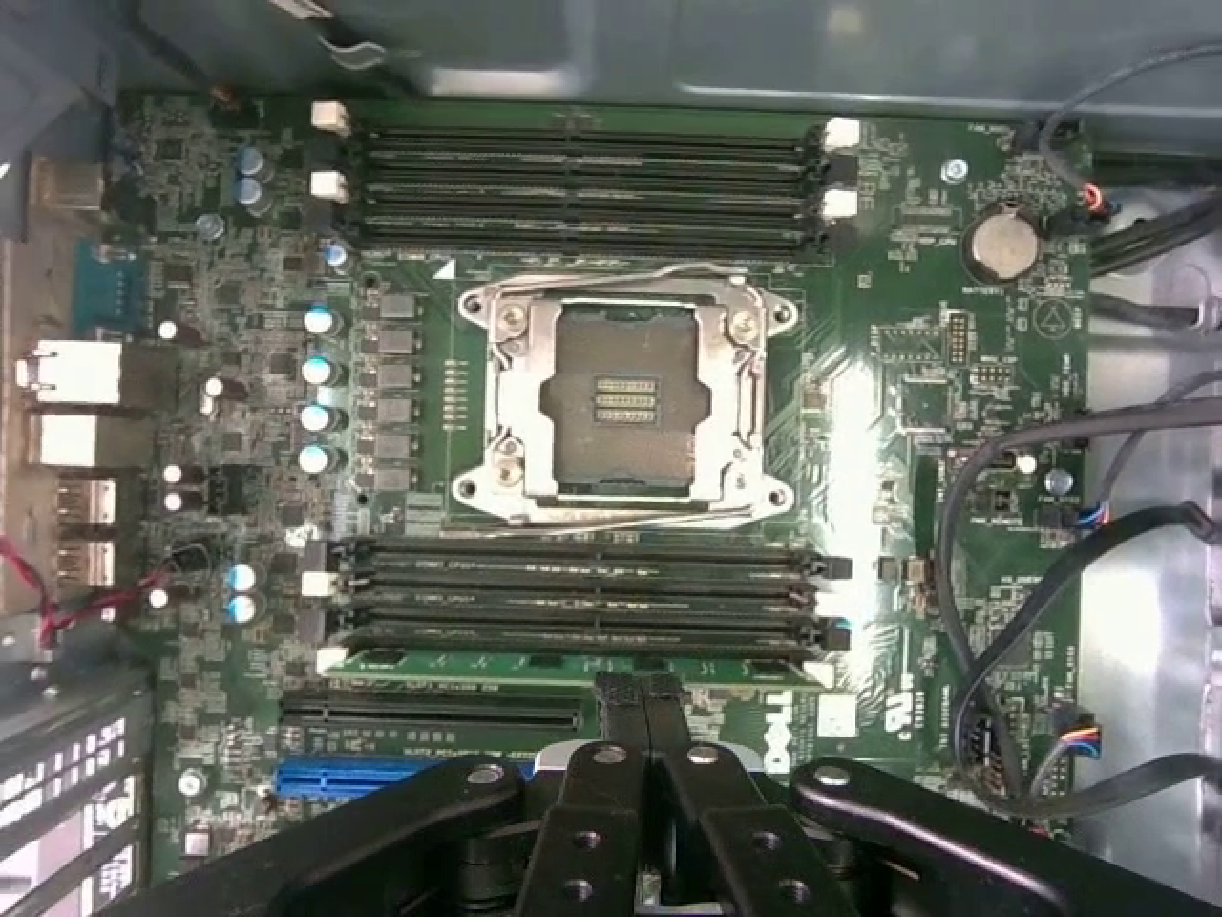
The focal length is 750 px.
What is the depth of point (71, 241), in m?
0.213
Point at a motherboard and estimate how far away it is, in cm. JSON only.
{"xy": [917, 384], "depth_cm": 23.1}
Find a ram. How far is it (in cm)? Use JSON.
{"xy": [573, 669], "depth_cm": 20.9}
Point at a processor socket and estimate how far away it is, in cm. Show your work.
Pixel: (627, 396)
Edge pixels: (485, 392), (764, 398)
Size in pixels = sqrt((764 - 485)**2 + (398 - 392)**2) = 279 px
Real size ~ 8.4 cm
Distance from the camera = focal length * real size / size in pixels = 750 * 8.4 / 279 = 22.6 cm
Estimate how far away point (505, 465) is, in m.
0.222
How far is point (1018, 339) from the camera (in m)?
0.231
